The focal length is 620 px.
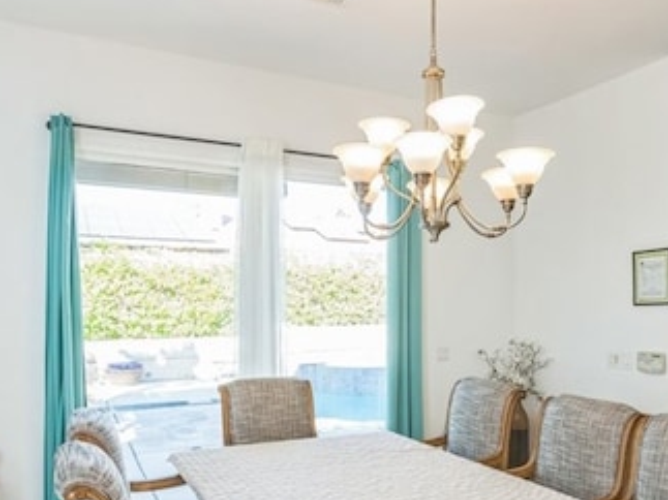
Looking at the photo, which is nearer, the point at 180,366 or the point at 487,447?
the point at 487,447

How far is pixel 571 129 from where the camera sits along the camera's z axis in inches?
175

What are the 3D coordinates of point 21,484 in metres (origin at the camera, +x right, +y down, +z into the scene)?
(-1.68, 1.27, 3.39)

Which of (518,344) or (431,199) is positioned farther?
(518,344)

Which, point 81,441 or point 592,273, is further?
point 592,273

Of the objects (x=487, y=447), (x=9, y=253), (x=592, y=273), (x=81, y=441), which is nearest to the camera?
(x=81, y=441)

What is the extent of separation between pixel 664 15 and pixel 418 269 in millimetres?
2089

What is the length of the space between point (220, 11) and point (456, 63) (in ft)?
4.73

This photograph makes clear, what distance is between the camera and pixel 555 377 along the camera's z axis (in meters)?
4.41

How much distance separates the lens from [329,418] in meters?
4.25

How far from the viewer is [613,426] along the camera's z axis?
227cm

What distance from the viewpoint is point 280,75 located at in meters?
4.19

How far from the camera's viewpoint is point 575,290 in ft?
14.1

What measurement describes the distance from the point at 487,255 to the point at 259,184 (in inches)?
73.3

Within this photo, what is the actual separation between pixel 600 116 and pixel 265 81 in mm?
2255

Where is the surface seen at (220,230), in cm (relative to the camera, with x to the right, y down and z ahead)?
(-70, -11, 399)

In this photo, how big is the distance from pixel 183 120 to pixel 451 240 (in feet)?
6.72

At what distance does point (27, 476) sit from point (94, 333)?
32.8 inches

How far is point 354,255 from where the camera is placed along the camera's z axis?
435cm

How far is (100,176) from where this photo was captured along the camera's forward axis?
12.4 feet

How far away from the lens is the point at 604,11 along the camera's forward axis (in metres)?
3.21

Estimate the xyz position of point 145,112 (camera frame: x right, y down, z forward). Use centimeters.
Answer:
(-109, -79, 383)

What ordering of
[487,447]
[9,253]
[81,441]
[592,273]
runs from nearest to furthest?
[81,441] → [487,447] → [9,253] → [592,273]
